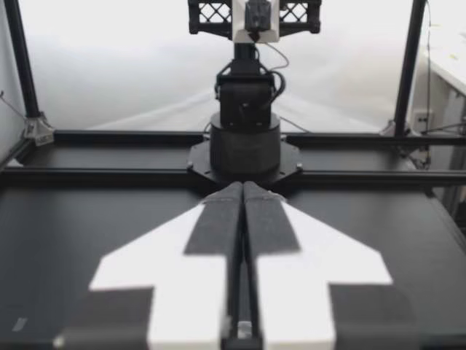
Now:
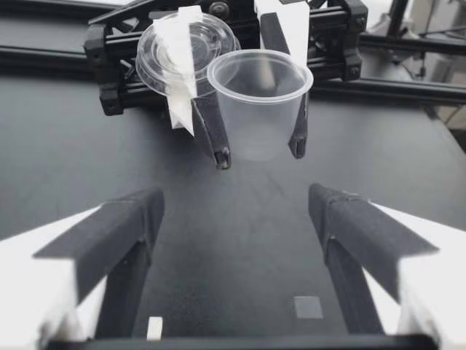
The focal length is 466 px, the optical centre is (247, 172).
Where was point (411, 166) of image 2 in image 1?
[411, 233]
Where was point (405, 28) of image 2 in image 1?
[408, 129]
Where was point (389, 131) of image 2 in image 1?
[396, 209]
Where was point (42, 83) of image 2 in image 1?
[149, 193]
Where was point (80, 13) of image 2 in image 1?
[166, 140]
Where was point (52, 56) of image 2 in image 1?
[154, 174]
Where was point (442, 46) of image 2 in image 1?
[440, 139]
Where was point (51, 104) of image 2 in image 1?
[158, 207]
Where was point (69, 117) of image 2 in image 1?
[171, 215]
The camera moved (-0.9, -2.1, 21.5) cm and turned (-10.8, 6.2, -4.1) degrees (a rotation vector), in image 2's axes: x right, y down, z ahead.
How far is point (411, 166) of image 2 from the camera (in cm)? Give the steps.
Match in image 1: (411, 233)
Lens distortion: small
With the camera's turn undone = (411, 233) rotated by (10.8, -6.2, 4.1) degrees = (354, 154)
Disparity in x = 354 - 411 = -57 px
Pixels from centre = 354 - 247 = 107 px
Depth = (focal length * move right - pixels from centre * move ahead) / disparity = (466 * (-0.9) - 107 * 21.5) / (-57) = (-419.4 - 2300.5) / (-57) = -2719.9 / (-57) = 47.7 cm
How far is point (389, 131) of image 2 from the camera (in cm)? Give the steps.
Match in image 1: (396, 209)
Lens distortion: small
With the camera's turn undone = (396, 209) rotated by (10.8, -6.2, 4.1) degrees = (342, 130)
Disparity in x = 342 - 389 = -47 px
Pixels from centre = 342 - 247 = 95 px
Depth = (focal length * move right - pixels from centre * move ahead) / disparity = (466 * (-0.9) - 95 * 21.5) / (-47) = (-419.4 - 2042.5) / (-47) = -2461.9 / (-47) = 52.4 cm
